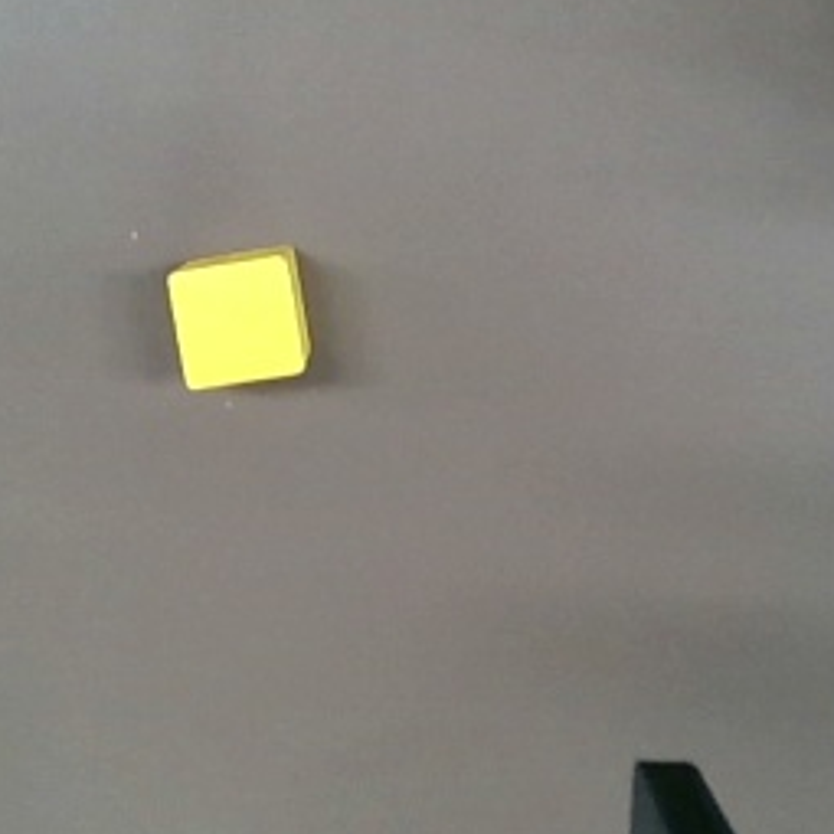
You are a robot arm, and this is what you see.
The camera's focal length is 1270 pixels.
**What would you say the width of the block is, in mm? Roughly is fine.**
I'd estimate 56 mm.

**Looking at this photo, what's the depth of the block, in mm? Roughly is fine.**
It's roughly 512 mm from the lens.

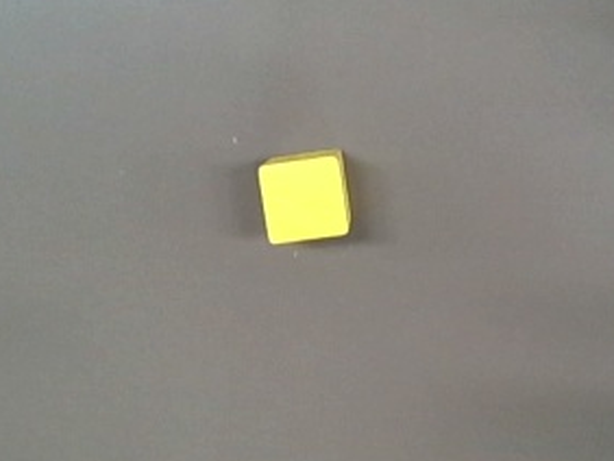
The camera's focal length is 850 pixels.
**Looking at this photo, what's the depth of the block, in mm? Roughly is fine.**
It's roughly 512 mm from the lens.

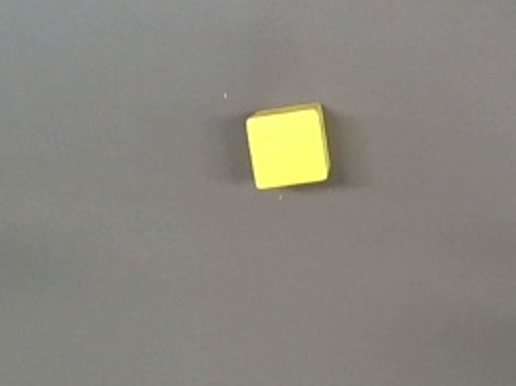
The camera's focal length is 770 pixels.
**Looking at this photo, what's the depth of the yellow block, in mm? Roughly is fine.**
It's roughly 514 mm from the lens.

